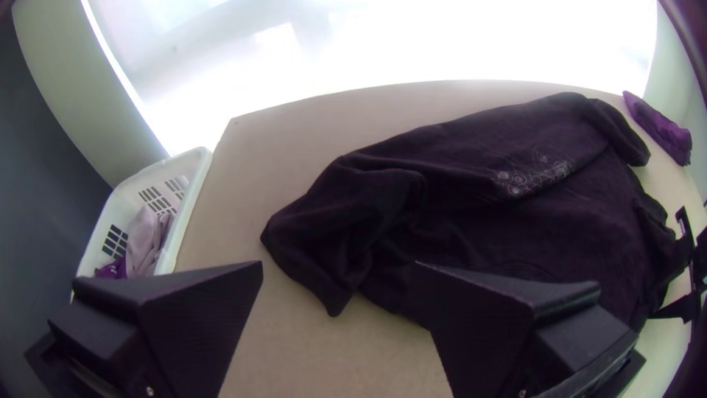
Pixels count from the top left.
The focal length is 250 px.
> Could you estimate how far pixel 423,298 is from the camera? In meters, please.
approximately 0.096 meters
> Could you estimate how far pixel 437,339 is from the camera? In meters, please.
approximately 0.082 meters
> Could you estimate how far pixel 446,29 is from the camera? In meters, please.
approximately 0.419 meters
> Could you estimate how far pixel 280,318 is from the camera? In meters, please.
approximately 0.219 meters
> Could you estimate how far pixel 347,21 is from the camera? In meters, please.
approximately 0.428 meters
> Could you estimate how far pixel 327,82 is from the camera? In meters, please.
approximately 0.545 meters
